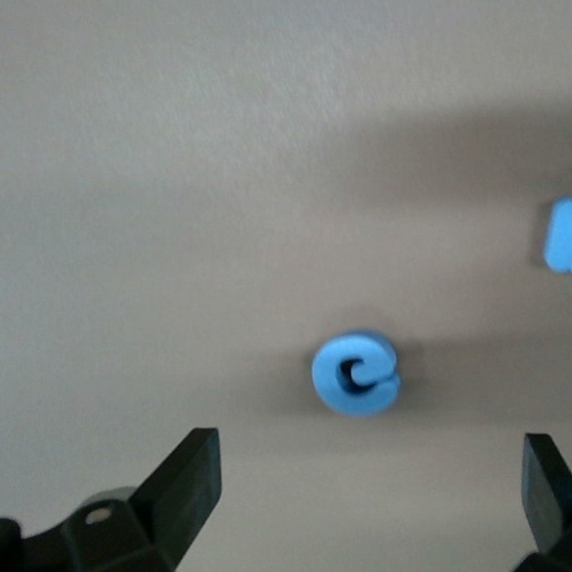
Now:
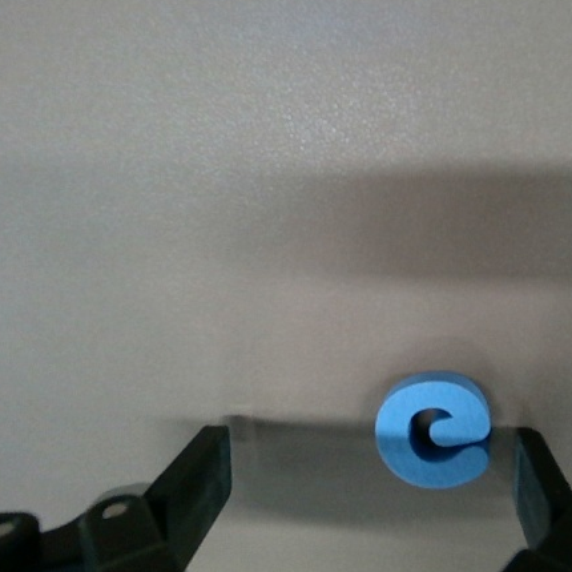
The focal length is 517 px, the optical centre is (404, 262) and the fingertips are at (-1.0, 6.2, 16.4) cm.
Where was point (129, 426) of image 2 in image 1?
[142, 406]
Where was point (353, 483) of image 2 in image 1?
[308, 421]
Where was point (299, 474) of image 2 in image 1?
[271, 420]
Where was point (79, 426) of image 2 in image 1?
[107, 411]
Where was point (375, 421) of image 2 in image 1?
[311, 371]
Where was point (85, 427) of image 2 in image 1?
[112, 412]
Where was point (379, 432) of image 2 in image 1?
[315, 380]
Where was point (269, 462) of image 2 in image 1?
[247, 415]
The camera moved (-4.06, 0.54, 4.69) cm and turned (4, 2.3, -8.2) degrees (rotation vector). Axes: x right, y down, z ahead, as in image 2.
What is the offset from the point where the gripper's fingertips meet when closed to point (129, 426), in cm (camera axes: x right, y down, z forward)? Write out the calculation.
In image 1: (142, 406)
Lens distortion: small
Without the rotation = (142, 406) rotated by (-4, -2.3, 8.2) degrees = (88, 407)
Shift in x = 88 - 129 = -41 px
Pixels from centre = 88 - 404 = -316 px
Depth = (focal length * move right - pixels from centre * move ahead) / shift = (517 * (-4.06) - (-316) * 4.69) / (-41) = (-2099.02 - (-1482.04)) / (-41) = -616.98 / (-41) = 15.0 cm
Right of the camera = (x - centre x) * depth / focal length = (129 - 404) * 15.0 / 517 = -8.0 cm
Down from the camera = (y - centre y) * depth / focal length = (426 - 262) * 15.0 / 517 = 4.8 cm
From the fingertips = (right, down, depth) - fingertips = (-8.0, 4.8, 15.0) - (-1.0, 6.2, 16.4) = (-7.0, -1.4, -1.4) cm
Between the fingers? no
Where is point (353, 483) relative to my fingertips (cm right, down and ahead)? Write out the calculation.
In image 1: (308, 421)
Lens distortion: small
Without the rotation = (308, 421) rotated by (-4, -2.3, 8.2) degrees = (259, 445)
Shift in x = 259 - 353 = -94 px
Pixels from centre = 259 - 404 = -145 px
Depth = (focal length * move right - pixels from centre * move ahead) / shift = (517 * (-4.06) - (-145) * 4.69) / (-94) = (-2099.02 - (-680.05)) / (-94) = -1418.97 / (-94) = 15.1 cm
Right of the camera = (x - centre x) * depth / focal length = (353 - 404) * 15.1 / 517 = -1.5 cm
Down from the camera = (y - centre y) * depth / focal length = (483 - 262) * 15.1 / 517 = 6.5 cm
From the fingertips = (right, down, depth) - fingertips = (-1.5, 6.5, 15.1) - (-1.0, 6.2, 16.4) = (-0.5, 0.3, -1.3) cm
Between the fingers? yes
